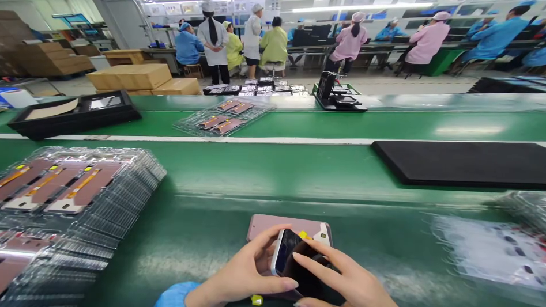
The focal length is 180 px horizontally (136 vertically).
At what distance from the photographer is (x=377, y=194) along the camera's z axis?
1.656 feet

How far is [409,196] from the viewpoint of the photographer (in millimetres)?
510

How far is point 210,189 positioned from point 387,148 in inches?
22.68

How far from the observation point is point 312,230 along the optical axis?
0.390 meters

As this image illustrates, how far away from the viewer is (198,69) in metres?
3.359

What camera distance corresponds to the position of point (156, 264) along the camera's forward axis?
32.2 centimetres

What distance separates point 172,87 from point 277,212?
208.1cm

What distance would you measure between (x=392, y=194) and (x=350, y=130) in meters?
0.399

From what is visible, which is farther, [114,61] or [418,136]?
[114,61]

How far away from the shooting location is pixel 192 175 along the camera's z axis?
515mm

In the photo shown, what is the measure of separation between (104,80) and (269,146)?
2004mm

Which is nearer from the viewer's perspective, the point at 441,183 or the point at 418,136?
the point at 441,183

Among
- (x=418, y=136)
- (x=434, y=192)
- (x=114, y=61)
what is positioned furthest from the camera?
(x=114, y=61)

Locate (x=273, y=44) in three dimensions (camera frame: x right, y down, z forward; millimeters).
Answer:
(-7, -2428, 3038)

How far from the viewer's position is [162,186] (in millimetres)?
476

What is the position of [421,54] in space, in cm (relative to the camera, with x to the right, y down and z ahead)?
(245.7, -221.3, 337.4)

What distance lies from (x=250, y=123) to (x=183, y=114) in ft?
1.207

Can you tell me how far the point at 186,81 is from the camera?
1.893 metres

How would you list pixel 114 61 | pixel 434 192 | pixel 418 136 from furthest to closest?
pixel 114 61, pixel 418 136, pixel 434 192

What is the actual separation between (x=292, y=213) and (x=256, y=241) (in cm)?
18.1

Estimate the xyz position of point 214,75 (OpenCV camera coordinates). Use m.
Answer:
(-1.088, -1.937, 3.233)

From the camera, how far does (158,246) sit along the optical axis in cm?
34.7
